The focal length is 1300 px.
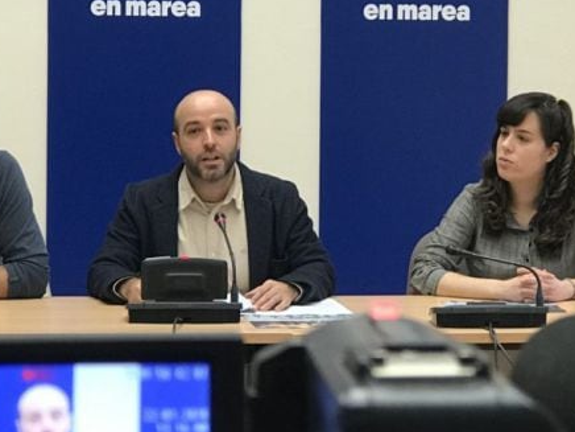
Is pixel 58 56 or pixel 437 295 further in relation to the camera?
pixel 58 56

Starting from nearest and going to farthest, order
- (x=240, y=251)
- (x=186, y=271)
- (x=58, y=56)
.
(x=186, y=271)
(x=240, y=251)
(x=58, y=56)

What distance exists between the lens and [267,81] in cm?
514

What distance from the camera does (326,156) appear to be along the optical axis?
17.0 feet

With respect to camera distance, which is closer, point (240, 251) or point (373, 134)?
point (240, 251)

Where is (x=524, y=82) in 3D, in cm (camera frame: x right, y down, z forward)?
(97, -54, 527)

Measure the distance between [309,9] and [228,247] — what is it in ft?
5.26

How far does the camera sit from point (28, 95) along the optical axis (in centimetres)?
505

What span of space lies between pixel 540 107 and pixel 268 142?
1289mm

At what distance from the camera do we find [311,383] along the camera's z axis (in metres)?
0.76

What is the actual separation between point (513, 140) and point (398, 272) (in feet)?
3.82

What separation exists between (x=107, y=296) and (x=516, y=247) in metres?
1.32

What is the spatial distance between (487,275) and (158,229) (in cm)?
106

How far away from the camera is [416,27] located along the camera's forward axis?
5.18 m

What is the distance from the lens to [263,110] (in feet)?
16.9

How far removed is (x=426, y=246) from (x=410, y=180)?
103cm

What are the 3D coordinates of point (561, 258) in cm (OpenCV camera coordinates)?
(88, 14, 417)

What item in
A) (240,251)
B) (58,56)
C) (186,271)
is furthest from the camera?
(58,56)

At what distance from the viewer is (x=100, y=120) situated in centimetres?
507

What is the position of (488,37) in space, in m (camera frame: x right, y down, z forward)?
(0.81, -0.72, 5.21)

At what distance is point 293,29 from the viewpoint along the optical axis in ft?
16.9

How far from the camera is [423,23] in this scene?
5176 mm

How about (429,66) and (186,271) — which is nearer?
(186,271)
